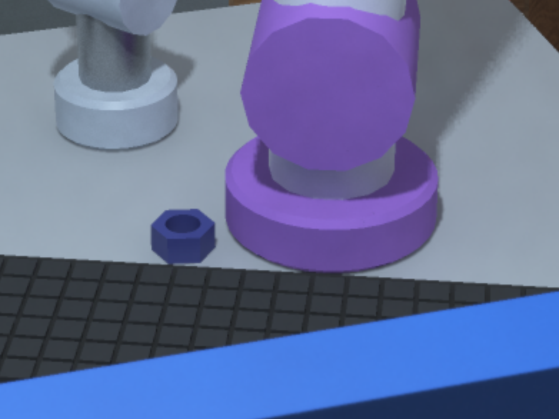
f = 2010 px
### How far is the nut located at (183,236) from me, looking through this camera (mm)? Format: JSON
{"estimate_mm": 1138}

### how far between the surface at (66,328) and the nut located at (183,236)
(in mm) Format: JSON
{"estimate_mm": 109}

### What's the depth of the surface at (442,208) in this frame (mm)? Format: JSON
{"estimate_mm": 1199}

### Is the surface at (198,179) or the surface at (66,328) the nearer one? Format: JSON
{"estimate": "surface at (66,328)"}

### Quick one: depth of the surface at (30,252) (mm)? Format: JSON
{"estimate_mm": 1155}

